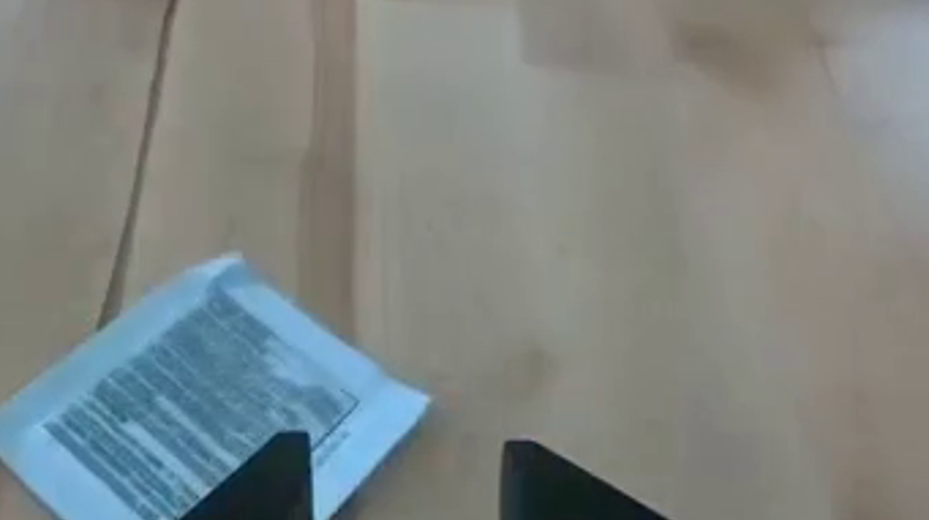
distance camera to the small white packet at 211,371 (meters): 0.15
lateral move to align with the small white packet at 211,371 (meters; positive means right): -0.03
